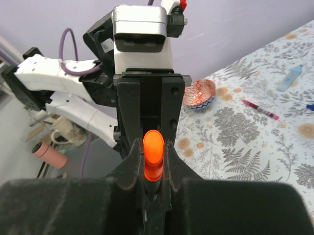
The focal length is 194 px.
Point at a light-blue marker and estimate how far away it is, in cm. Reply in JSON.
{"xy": [289, 78], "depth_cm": 51.5}
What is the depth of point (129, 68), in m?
0.190
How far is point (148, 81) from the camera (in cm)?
18.6
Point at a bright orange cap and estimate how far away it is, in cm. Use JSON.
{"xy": [153, 153], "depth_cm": 12.3}
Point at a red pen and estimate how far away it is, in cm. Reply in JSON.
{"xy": [260, 109], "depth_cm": 50.7}
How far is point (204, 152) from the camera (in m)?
0.517
